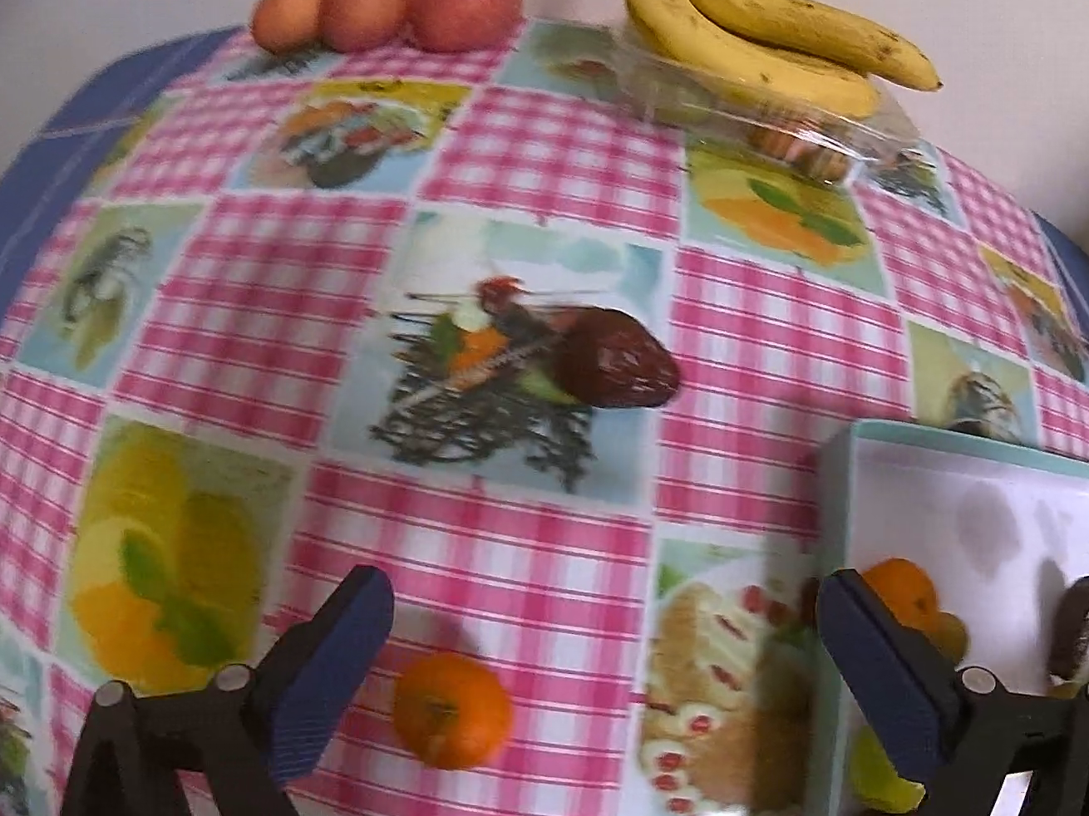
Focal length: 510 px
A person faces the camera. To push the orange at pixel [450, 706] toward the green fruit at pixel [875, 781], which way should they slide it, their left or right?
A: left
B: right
A
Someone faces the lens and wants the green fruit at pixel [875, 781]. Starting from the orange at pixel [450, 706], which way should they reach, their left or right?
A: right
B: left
B
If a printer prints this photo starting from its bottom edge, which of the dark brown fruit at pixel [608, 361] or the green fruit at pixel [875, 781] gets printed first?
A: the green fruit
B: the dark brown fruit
A
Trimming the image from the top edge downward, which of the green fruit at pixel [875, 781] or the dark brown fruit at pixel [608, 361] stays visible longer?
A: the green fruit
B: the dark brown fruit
A
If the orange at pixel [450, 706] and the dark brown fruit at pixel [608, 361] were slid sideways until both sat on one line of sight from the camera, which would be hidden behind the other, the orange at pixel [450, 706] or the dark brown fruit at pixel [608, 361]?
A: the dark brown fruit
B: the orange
A
